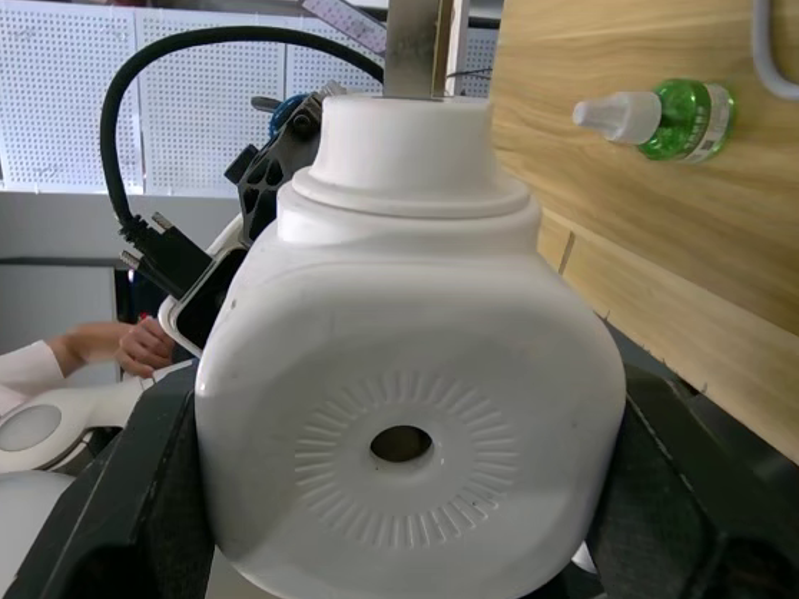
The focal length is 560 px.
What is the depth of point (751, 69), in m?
0.286
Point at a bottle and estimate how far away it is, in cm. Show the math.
Pixel: (679, 122)
Edges: (573, 112), (731, 124)
Span in pixels = √((731 - 573)² + (124 - 112)²) = 158 px
Actual span ≈ 8.3 cm
Depth = focal length × actual span / span in pixels = 560 × 8.3 / 158 = 29.4 cm
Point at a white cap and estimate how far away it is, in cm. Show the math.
Pixel: (625, 116)
Edges: (573, 118), (660, 118)
Span in pixels = 660 - 573 = 87 px
Actual span ≈ 4.6 cm
Depth = focal length × actual span / span in pixels = 560 × 4.6 / 87 = 29.6 cm
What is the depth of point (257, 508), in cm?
7.6
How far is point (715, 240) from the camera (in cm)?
31.0
